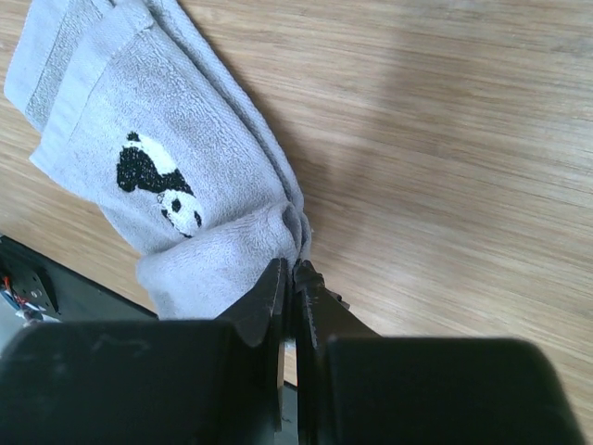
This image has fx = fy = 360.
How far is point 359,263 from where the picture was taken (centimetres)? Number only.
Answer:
18
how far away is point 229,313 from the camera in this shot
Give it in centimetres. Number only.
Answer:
9
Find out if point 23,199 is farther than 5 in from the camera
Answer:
yes
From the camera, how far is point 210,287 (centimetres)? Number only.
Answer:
18
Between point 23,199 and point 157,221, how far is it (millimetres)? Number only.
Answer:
206
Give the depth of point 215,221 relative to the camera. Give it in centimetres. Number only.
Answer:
18
